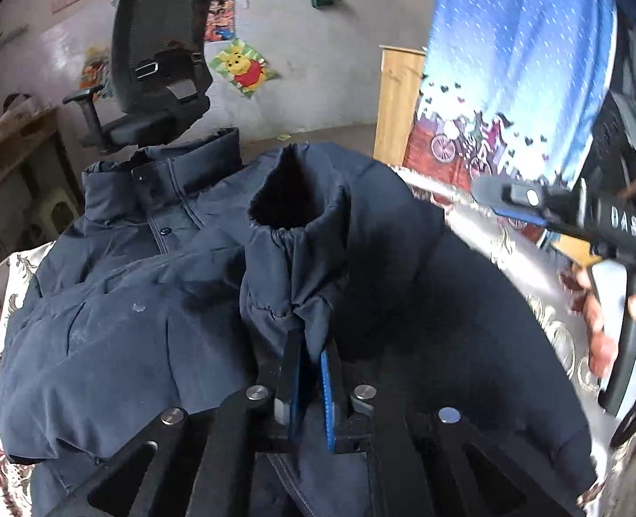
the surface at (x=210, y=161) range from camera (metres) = 0.34
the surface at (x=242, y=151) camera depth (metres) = 1.64
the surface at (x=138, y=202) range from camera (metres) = 0.30
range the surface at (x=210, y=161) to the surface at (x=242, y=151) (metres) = 1.46
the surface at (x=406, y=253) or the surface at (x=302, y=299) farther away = surface at (x=406, y=253)
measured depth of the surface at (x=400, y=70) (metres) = 1.04
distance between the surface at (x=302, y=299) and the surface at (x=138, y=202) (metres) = 0.31
